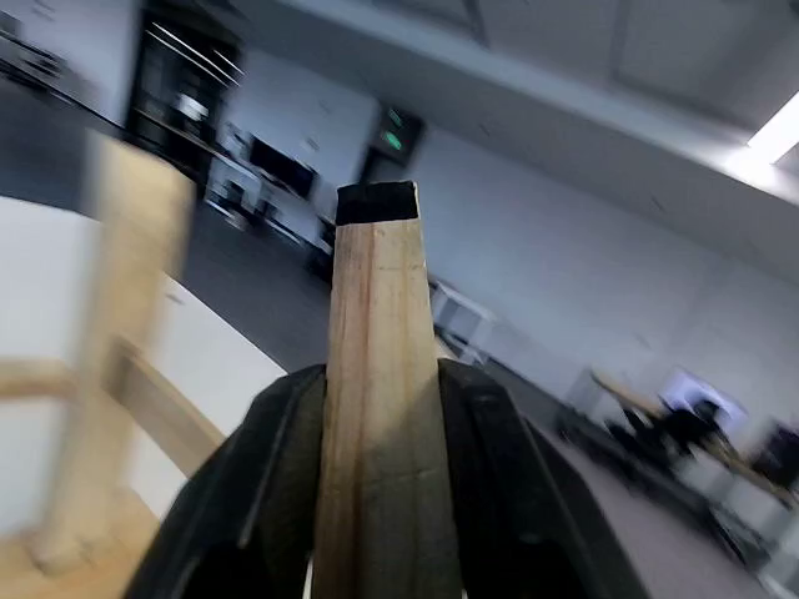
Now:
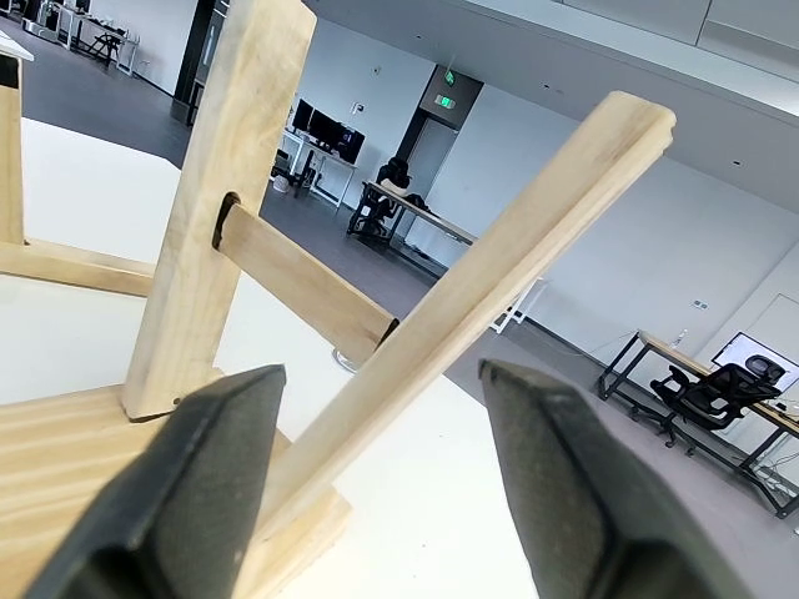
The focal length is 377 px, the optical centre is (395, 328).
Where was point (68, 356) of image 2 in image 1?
out of view
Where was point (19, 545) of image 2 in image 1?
out of view
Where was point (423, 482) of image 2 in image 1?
hidden
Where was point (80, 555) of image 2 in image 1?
on the gripper
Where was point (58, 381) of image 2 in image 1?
out of view
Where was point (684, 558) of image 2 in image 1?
on the gripper
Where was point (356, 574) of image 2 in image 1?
out of view
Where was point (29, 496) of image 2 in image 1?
out of view
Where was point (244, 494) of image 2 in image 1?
on the gripper
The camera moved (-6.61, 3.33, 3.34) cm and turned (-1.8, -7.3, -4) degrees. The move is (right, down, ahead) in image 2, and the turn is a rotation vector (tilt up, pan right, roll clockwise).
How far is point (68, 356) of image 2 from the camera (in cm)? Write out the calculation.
In image 1: out of view, so can't triangulate
Estimated depth ~ 24.2 cm
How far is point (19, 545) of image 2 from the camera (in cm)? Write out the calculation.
In image 1: out of view, so can't triangulate
Estimated depth ~ 14.9 cm
